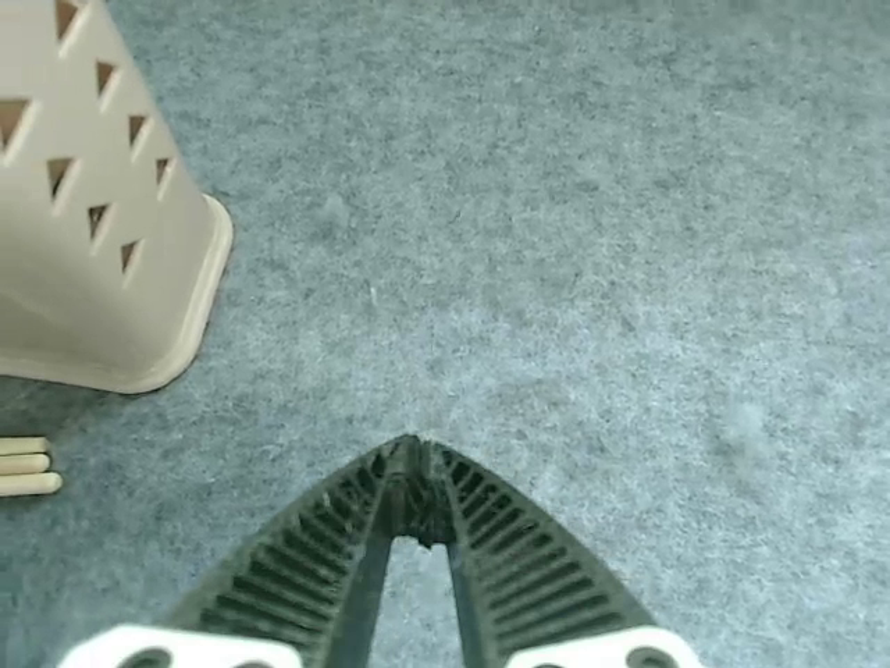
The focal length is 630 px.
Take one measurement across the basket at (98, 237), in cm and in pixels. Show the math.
Actual size: about 10.0 cm
Edges: (116, 31), (116, 391)
Size in pixels = 391 - 31 = 360 px
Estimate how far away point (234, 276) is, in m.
0.21
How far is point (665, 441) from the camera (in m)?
0.19
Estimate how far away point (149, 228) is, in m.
0.16
